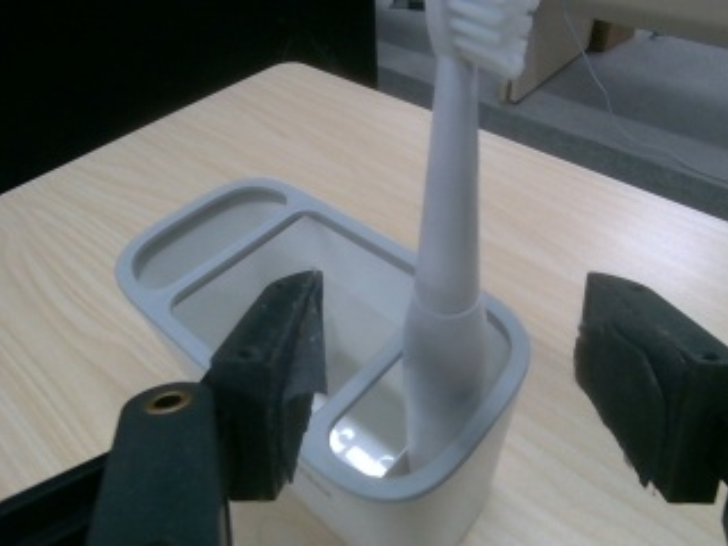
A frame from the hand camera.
Q: What's the distance to the toothbrush at (x=449, y=228) from the camera position? Roughly is fine.
A: 10 cm
Q: i need the depth for the surface at (x=46, y=60)
Roughly is fine.
A: 81 cm
Q: How much farther away does the surface at (x=183, y=189) sit than the surface at (x=528, y=265)? Roughly is fine.
A: 9 cm
Q: Find the depth of the surface at (x=135, y=412). Roughly is fine.
A: 6 cm
Q: From the toothbrush at (x=449, y=228), how far is the surface at (x=135, y=412)? Roughly is fine.
A: 6 cm
Q: Now determine: the surface at (x=160, y=80) or the surface at (x=503, y=128), which is farther from the camera?
A: The surface at (x=503, y=128)
Q: Find the distance between the surface at (x=110, y=422) and the camera. Roughly is fine.
A: 27 cm
